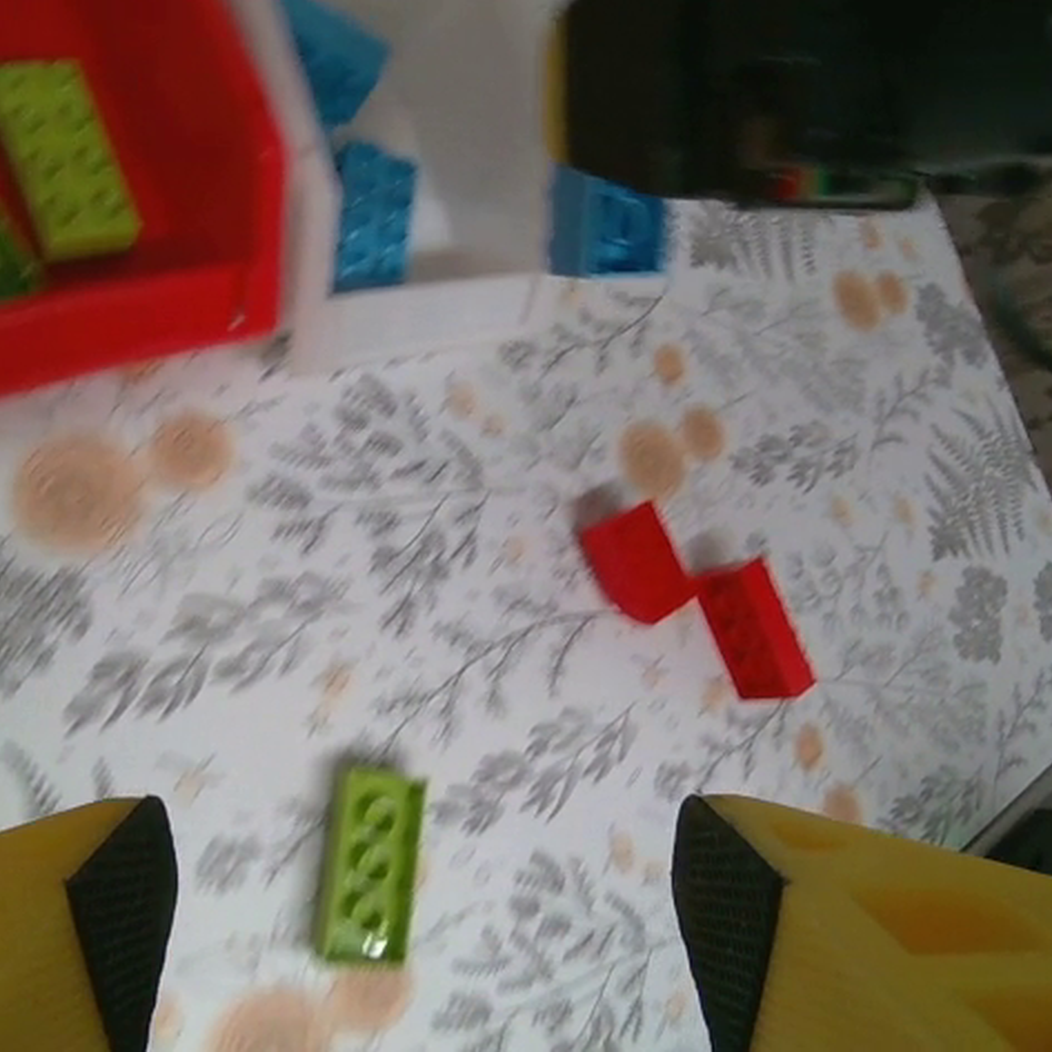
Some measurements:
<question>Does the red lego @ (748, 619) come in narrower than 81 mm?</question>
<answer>yep</answer>
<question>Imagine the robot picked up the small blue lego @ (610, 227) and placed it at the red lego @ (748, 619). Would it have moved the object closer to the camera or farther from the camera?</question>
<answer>farther</answer>
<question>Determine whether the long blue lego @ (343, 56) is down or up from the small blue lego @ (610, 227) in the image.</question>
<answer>up</answer>
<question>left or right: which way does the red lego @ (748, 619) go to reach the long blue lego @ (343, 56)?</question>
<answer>left</answer>
